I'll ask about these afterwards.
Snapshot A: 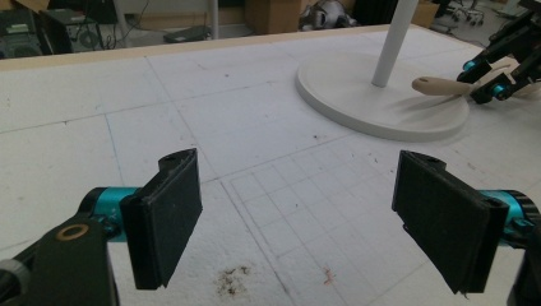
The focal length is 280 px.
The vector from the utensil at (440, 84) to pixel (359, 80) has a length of ninety millimetres.
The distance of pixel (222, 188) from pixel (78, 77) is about two hundred forty-three millimetres.
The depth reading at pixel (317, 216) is one hundred ninety-five millimetres.
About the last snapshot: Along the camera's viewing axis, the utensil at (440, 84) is three hundred two millimetres out.
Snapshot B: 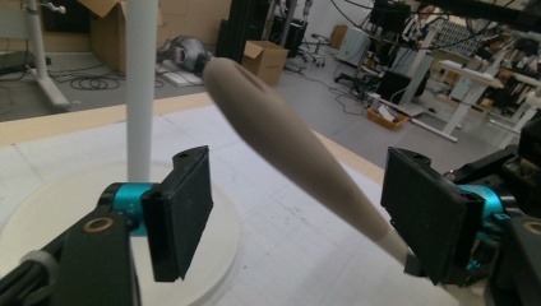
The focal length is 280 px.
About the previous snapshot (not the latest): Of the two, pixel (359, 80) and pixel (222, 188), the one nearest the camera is pixel (222, 188).
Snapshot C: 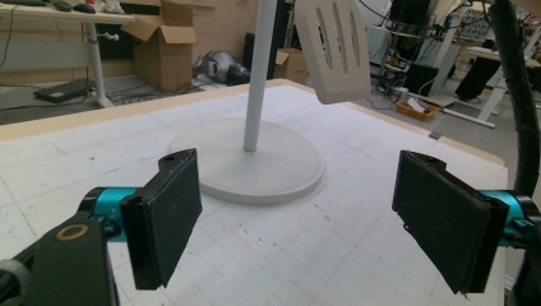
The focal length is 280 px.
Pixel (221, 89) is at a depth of six hundred twenty millimetres.
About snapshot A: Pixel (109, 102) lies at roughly two hundred eighty-three millimetres from the camera.
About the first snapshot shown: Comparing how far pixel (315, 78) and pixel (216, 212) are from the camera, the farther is pixel (315, 78).
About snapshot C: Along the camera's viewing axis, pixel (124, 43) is two thousand three hundred eighteen millimetres out.
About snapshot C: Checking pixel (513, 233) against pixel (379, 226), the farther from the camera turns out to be pixel (379, 226).
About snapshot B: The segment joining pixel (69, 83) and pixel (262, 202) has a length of one thousand nine hundred forty-two millimetres.
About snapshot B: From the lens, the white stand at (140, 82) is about one hundred ninety-three millimetres away.
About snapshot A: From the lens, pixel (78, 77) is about three hundred sixteen millimetres away.
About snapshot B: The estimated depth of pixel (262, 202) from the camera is three hundred sixty-seven millimetres.
